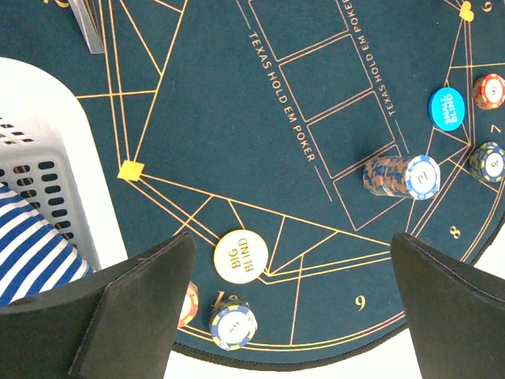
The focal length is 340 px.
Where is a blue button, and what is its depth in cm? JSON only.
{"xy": [447, 103], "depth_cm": 39.2}
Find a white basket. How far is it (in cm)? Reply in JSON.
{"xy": [28, 146], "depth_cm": 24.6}
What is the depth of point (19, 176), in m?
0.254
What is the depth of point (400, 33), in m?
0.372
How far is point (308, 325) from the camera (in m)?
0.350
